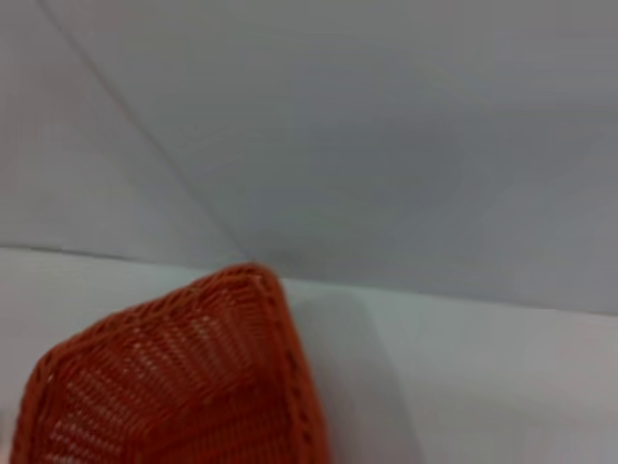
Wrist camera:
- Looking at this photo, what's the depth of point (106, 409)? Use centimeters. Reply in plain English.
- Seen from the camera, point (106, 409) lies at a depth of 43.4cm.
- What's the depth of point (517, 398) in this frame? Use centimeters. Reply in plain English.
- Point (517, 398) has a depth from the camera of 36.9cm.
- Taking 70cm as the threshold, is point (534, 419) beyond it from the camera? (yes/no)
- No.
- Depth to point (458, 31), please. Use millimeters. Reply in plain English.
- Seen from the camera, point (458, 31) lies at a depth of 255mm.
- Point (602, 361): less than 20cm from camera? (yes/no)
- No.
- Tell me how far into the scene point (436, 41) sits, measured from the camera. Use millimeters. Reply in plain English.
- Point (436, 41) is at a depth of 262mm.
